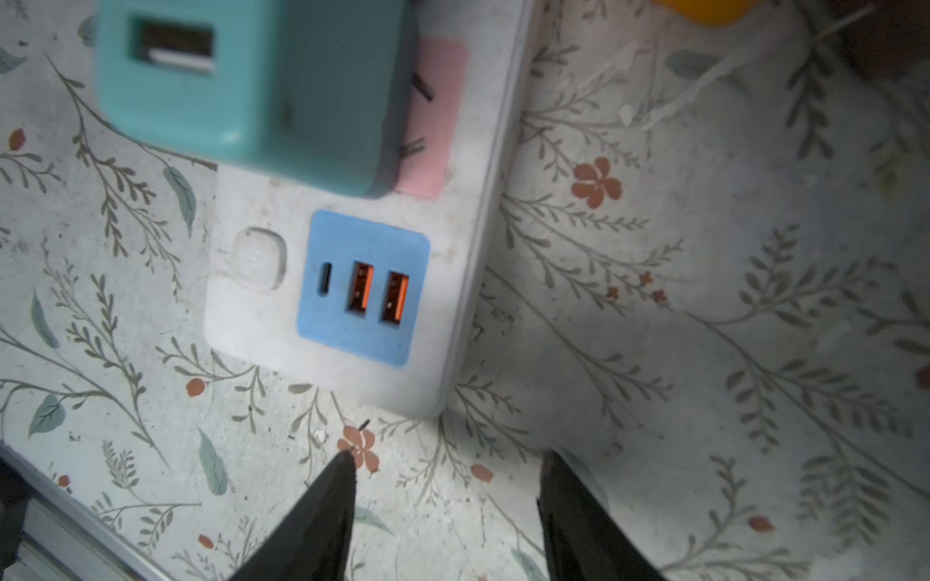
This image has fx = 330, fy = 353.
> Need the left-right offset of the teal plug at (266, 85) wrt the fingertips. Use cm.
2.6 to the left
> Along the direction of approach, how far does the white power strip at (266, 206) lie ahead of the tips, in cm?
2.6
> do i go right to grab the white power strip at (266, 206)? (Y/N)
N.
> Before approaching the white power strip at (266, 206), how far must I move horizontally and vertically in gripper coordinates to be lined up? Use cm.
5.1 to the left / 6.6 up
